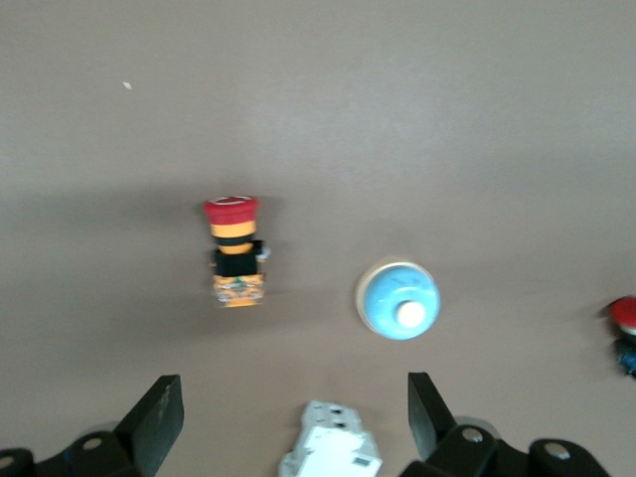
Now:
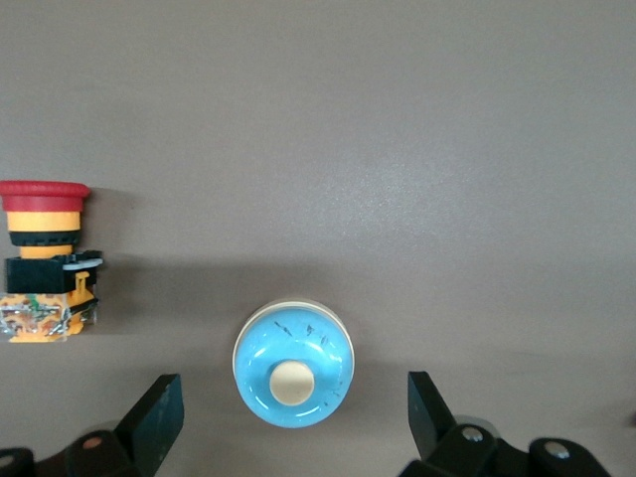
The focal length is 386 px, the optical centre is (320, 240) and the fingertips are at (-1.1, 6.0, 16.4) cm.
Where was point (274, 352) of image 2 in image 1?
[395, 298]
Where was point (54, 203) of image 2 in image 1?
[243, 217]
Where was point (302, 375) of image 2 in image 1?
[417, 308]
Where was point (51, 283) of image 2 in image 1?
[249, 268]
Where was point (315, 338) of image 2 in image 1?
[419, 285]
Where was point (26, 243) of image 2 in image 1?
[228, 244]
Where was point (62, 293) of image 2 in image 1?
[256, 274]
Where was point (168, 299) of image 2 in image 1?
[312, 267]
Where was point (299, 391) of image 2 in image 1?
[415, 317]
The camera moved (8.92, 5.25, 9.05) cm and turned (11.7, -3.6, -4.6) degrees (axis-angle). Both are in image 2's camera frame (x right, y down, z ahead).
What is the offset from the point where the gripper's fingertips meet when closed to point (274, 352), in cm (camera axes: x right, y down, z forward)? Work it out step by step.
In image 1: (395, 298)
Lens distortion: small
Without the rotation = (395, 298) rotated by (-11.7, 3.6, 4.6) degrees = (417, 391)
Shift in x = 417 - 274 = 143 px
Pixels from centre = 417 - 320 = 97 px
Depth = (focal length * move right - pixels from centre * move ahead) / shift = (386 * 8.92 - 97 * 9.05) / 143 = (3443.12 - 877.85) / 143 = 2565.27 / 143 = 17.9 cm
Right of the camera = (x - centre x) * depth / focal length = (274 - 320) * 17.9 / 386 = -2.1 cm
Down from the camera = (y - centre y) * depth / focal length = (352 - 240) * 17.9 / 386 = 5.2 cm
Offset = (right, down, depth) - fingertips = (-2.1, 5.2, 17.9) - (-1.1, 6.0, 16.4) = (-1.0, -0.8, 1.5) cm
Is that point where the fingertips would close? no
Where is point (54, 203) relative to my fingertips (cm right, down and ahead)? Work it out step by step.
In image 1: (243, 217)
Lens distortion: small
Without the rotation = (243, 217) rotated by (-11.7, 3.6, 4.6) degrees = (266, 291)
Shift in x = 266 - 54 = 212 px
Pixels from centre = 266 - 320 = -54 px
Depth = (focal length * move right - pixels from centre * move ahead) / shift = (386 * 8.92 - (-54) * 9.05) / 212 = (3443.12 - (-488.7)) / 212 = 3931.82 / 212 = 18.5 cm
Right of the camera ≈ -12.9 cm
Down from the camera ≈ -1.8 cm
Offset = (right, down, depth) - fingertips = (-12.9, -1.8, 18.5) - (-1.1, 6.0, 16.4) = (-11.8, -7.8, 2.1) cm
Is that point where the fingertips would close? no
